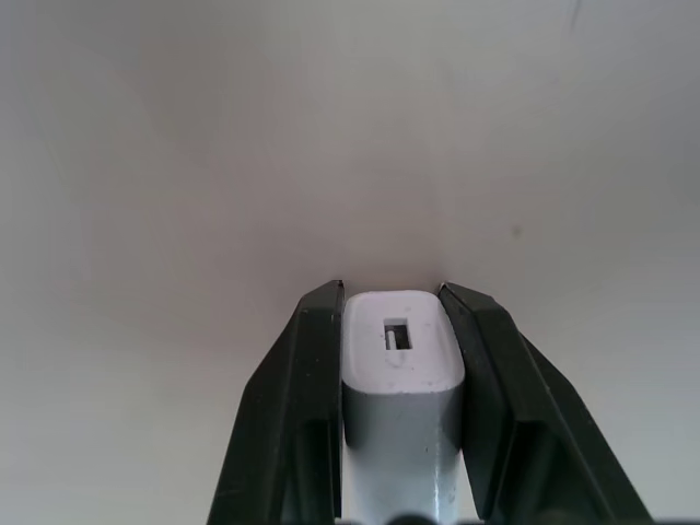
Which lies at the greater depth: the spot at pixel (x=502, y=249) or the spot at pixel (x=422, y=502)?

the spot at pixel (x=502, y=249)

Nearer to camera: the spot at pixel (x=432, y=245), or the white charger near (x=401, y=349)?

The white charger near (x=401, y=349).

Camera distance of the spot at pixel (x=327, y=175) in cm?

Depth: 9.4 centimeters.

